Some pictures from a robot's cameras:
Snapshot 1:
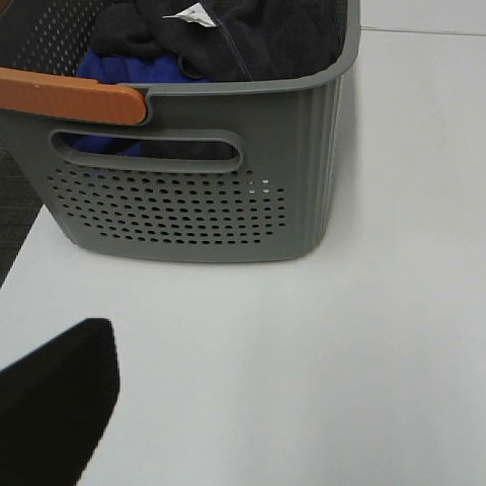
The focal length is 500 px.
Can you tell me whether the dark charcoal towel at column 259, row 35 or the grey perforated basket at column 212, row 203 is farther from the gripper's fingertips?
The dark charcoal towel
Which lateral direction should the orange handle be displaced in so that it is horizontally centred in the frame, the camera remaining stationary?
Right
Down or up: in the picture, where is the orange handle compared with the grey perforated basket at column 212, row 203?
Up
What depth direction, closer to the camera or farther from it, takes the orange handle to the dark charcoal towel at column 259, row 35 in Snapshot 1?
Farther
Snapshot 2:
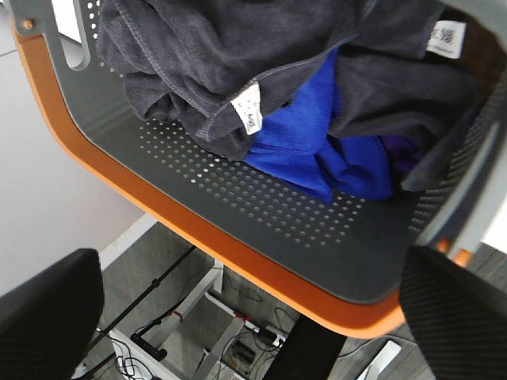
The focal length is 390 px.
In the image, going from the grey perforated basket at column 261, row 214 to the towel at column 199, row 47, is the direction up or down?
Up
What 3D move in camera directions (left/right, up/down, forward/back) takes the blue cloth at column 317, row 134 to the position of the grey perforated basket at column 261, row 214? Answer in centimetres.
Left by 4.6 cm; down by 7.3 cm; forward by 4.3 cm
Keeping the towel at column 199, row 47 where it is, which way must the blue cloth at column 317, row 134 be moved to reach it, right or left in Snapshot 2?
Left
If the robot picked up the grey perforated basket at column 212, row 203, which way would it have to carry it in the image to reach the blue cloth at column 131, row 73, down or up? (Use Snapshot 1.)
Up
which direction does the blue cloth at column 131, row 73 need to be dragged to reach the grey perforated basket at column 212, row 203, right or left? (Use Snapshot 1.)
Right
